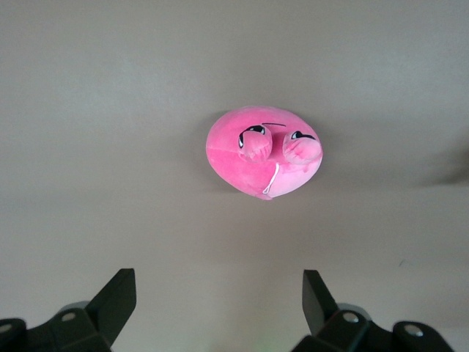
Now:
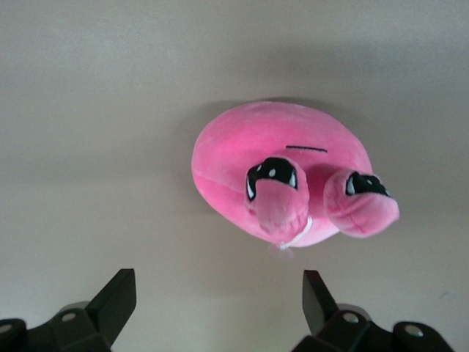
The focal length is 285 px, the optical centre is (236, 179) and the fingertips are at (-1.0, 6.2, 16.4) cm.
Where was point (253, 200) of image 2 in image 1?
[242, 147]
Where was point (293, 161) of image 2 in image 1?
[264, 126]
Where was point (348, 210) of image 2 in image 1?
[292, 146]
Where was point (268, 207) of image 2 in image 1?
[248, 142]
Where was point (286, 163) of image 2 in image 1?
[260, 126]
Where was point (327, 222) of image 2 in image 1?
[288, 166]
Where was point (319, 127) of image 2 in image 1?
[282, 115]
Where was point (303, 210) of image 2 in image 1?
[267, 144]
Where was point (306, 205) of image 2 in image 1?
[270, 143]
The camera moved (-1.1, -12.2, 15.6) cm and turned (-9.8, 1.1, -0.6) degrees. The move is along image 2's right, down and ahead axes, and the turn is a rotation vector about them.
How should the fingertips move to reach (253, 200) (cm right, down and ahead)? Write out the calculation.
Match in image 1: (242, 147)
Lens distortion: small
Corrected for the turn = (242, 147) rotated by (9.8, -1.1, 0.6) degrees = (237, 96)
Disparity in y = 96 - 200 = -104 px
Pixels from centre = 96 - 179 = -83 px
Depth = (focal length * move down - pixels from centre * move ahead) / disparity = (285 * (-12.2) - (-83) * 15.6) / (-104) = (-3477 - (-1294.8)) / (-104) = -2182.2 / (-104) = 21.0 cm
Right of the camera = (x - centre x) * depth / focal length = (253 - 236) * 21.0 / 285 = 1.3 cm
Down from the camera = (y - centre y) * depth / focal length = (200 - 179) * 21.0 / 285 = 1.5 cm
Offset = (right, down, depth) - fingertips = (1.3, 1.5, 21.0) - (-1.0, 6.2, 16.4) = (2.3, -4.7, 4.6) cm
Between the fingers? no
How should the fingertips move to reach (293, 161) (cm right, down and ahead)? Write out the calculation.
Match in image 1: (264, 126)
Lens distortion: small
Corrected for the turn = (264, 126) rotated by (9.8, -1.1, 0.6) degrees = (261, 74)
Disparity in y = 74 - 161 = -87 px
Pixels from centre = 74 - 179 = -105 px
Depth = (focal length * move down - pixels from centre * move ahead) / disparity = (285 * (-12.2) - (-105) * 15.6) / (-87) = (-3477 - (-1638)) / (-87) = -1839 / (-87) = 21.1 cm
Right of the camera = (x - centre x) * depth / focal length = (293 - 236) * 21.1 / 285 = 4.2 cm
Down from the camera = (y - centre y) * depth / focal length = (161 - 179) * 21.1 / 285 = -1.3 cm
Offset = (right, down, depth) - fingertips = (4.2, -1.3, 21.1) - (-1.0, 6.2, 16.4) = (5.2, -7.5, 4.7) cm
Between the fingers? no
